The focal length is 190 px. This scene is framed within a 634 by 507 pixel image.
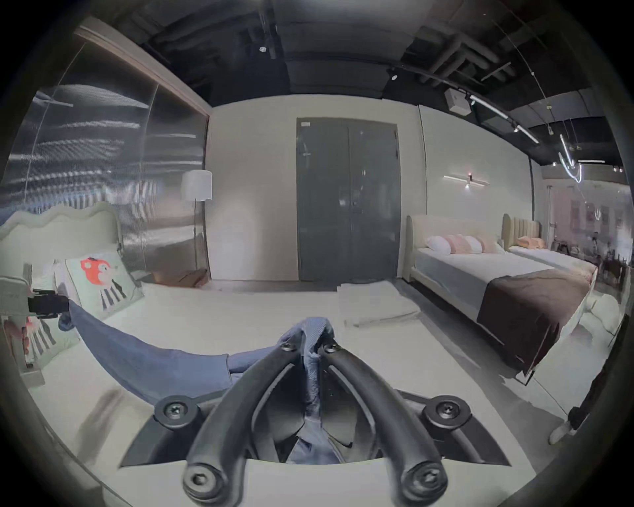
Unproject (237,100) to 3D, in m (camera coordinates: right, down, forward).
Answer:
(-1.213, -2.357, 2.068)

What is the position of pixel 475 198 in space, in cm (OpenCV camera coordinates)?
(267.3, -94.7, 234.1)

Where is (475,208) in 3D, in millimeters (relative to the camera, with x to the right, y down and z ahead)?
(2685, -775, 2376)

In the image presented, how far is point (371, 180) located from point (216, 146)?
229.5 cm

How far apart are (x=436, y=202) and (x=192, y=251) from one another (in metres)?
3.50

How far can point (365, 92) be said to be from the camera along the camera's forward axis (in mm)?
1973

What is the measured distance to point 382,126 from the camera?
218.0 cm

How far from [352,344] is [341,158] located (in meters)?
2.35

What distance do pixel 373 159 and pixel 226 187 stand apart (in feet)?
6.82

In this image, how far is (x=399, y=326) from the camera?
0.62m

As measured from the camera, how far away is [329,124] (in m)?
2.18

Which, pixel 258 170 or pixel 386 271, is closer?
pixel 258 170

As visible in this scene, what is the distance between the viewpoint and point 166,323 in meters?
0.58

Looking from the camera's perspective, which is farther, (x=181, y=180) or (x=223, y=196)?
(x=223, y=196)

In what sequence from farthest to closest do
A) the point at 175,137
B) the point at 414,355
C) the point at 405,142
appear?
the point at 405,142 > the point at 175,137 > the point at 414,355

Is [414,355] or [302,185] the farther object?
[302,185]

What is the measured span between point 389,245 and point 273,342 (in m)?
2.33

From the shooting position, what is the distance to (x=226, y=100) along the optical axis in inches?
79.99

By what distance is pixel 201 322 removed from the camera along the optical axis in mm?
637

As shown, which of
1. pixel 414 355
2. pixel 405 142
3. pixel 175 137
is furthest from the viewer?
pixel 405 142

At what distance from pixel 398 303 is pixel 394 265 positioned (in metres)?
2.05

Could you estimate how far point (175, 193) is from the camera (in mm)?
1722

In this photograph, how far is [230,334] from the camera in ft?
1.92
